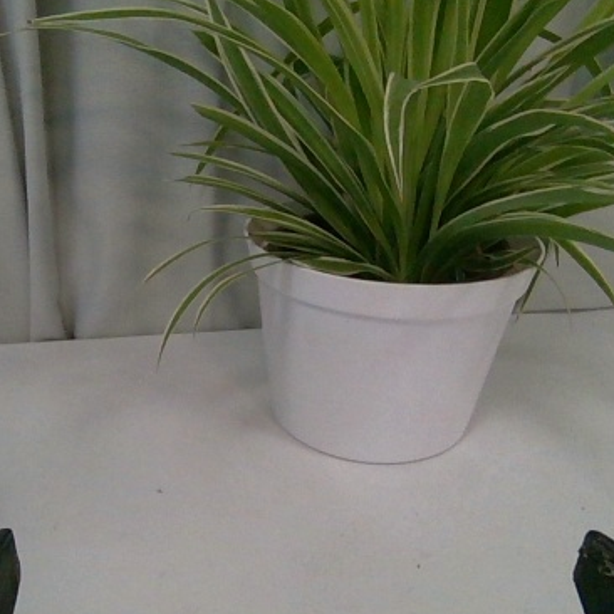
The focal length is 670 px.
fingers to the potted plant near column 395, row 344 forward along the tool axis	26.4 centimetres
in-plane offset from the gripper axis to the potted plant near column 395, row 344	right by 8.5 centimetres; down by 9.4 centimetres
